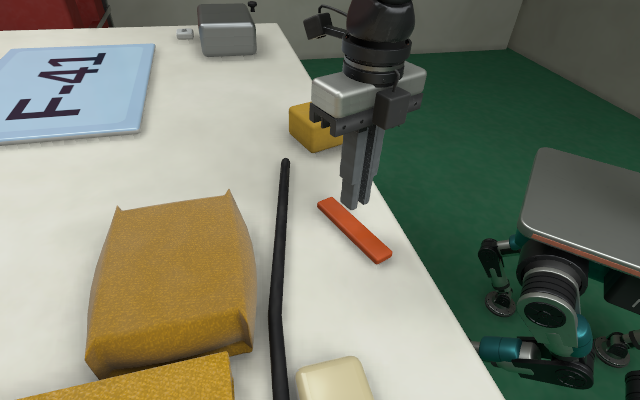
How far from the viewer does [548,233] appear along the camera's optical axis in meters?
0.727

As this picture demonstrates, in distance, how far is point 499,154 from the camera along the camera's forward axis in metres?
2.138

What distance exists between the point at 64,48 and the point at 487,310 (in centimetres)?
152.3

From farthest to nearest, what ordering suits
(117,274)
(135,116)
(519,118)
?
(519,118) > (135,116) > (117,274)

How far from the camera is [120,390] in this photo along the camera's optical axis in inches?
13.35

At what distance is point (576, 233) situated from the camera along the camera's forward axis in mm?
730

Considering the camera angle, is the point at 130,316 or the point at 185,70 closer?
the point at 130,316

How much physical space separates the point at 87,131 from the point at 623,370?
1591mm

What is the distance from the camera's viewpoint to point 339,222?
549 millimetres

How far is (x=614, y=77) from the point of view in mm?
2689

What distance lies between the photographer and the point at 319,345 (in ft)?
1.360

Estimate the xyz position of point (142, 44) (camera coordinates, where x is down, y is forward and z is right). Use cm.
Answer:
(-43.4, 107.3, -49.6)

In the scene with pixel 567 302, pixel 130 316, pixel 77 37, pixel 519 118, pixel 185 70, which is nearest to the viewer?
pixel 130 316

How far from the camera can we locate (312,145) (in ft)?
2.263

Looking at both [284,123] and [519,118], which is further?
[519,118]

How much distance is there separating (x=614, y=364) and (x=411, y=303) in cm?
114.4

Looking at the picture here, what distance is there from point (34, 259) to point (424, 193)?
160.4 cm

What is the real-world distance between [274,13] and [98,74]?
2.257m

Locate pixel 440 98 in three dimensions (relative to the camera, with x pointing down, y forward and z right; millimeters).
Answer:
(-706, 2675, 838)

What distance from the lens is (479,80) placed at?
116.49 inches

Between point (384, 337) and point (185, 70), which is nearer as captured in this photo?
point (384, 337)

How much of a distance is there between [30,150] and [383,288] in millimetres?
650

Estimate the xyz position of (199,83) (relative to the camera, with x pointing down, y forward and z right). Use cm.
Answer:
(-28.0, 92.2, -28.9)
